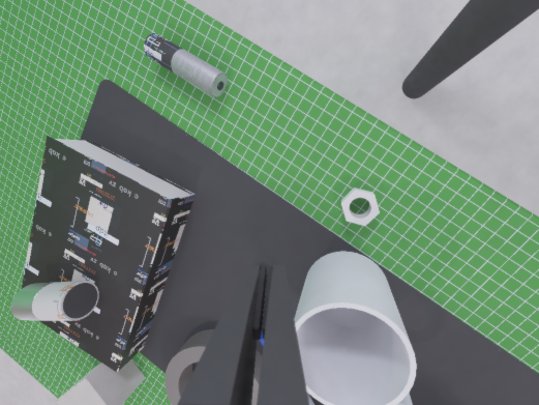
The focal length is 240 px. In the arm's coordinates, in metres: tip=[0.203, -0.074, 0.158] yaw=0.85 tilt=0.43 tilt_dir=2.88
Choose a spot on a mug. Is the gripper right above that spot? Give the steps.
Mug: at (354, 340)
Where the gripper would land: (305, 212)
Error right in the image ≈ 0.043 m
Error up in the image ≈ -0.101 m
Image right, in the arm's axes = (cos(yaw), sin(yaw)) = (cos(0.85), sin(0.85)) = (0.660, 0.751)
Image up, in the arm's axes = (-sin(yaw), cos(yaw)) = (-0.751, 0.660)
Move = error right × image right + error up × image up = 0.043 × (0.660, 0.751) + (-0.101) × (-0.751, 0.660) = (0.104, -0.034) m
New position = tip + move = (0.203, -0.074) + (0.104, -0.034) = (0.307, -0.108) m
Length of the move = √(0.104² + (-0.034)²) = 0.109 m
Lined up (within 0.02 m)? 0.109 ≥ 0.02, so no
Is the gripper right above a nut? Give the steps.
Nut: at (362, 217)
Where the gripper would land: (305, 212)
Error right in the image ≈ 0.048 m
Error up in the image ≈ 0.000 m
Image right, in the arm's axes = (cos(yaw), sin(yaw)) = (cos(0.85), sin(0.85)) = (0.660, 0.751)
Image up, in the arm's axes = (-sin(yaw), cos(yaw)) = (-0.751, 0.660)
Move = error right × image right + error up × image up = 0.048 × (0.660, 0.751) + 0.000 × (-0.751, 0.660) = (0.032, 0.036) m
New position = tip + move = (0.203, -0.074) + (0.032, 0.036) = (0.235, -0.038) m
Length of the move = √(0.032² + 0.036²) = 0.048 m
Lined up (within 0.02 m)? 0.048 ≥ 0.02, so no
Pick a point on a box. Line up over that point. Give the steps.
Box: at (100, 391)
Where the gripper would land: (305, 212)
Error right in the image ≈ -0.207 m
Error up in the image ≈ -0.186 m
Image right, in the arm's axes = (cos(yaw), sin(yaw)) = (cos(0.85), sin(0.85)) = (0.660, 0.751)
Image up, in the arm's axes = (-sin(yaw), cos(yaw)) = (-0.751, 0.660)
Move = error right × image right + error up × image up = -0.207 × (0.660, 0.751) + (-0.186) × (-0.751, 0.660) = (0.003, -0.278) m
New position = tip + move = (0.203, -0.074) + (0.003, -0.278) = (0.206, -0.352) m
Length of the move = √(0.003² + (-0.278)²) = 0.278 m
Lined up to begin with (within 0.02 m)? 0.278 ≥ 0.02, so no
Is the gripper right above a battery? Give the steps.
Battery: at (185, 64)
Where the gripper would land: (305, 212)
Error right in the image ≈ -0.093 m
Error up in the image ≈ 0.122 m
Image right, in the arm's axes = (cos(yaw), sin(yaw)) = (cos(0.85), sin(0.85)) = (0.660, 0.751)
Image up, in the arm's axes = (-sin(yaw), cos(yaw)) = (-0.751, 0.660)
Move = error right × image right + error up × image up = -0.093 × (0.660, 0.751) + 0.122 × (-0.751, 0.660) = (-0.153, 0.011) m
New position = tip + move = (0.203, -0.074) + (-0.153, 0.011) = (0.050, -0.063) m
Length of the move = √((-0.153)² + 0.011²) = 0.153 m
Lined up (within 0.02 m)? 0.153 ≥ 0.02, so no
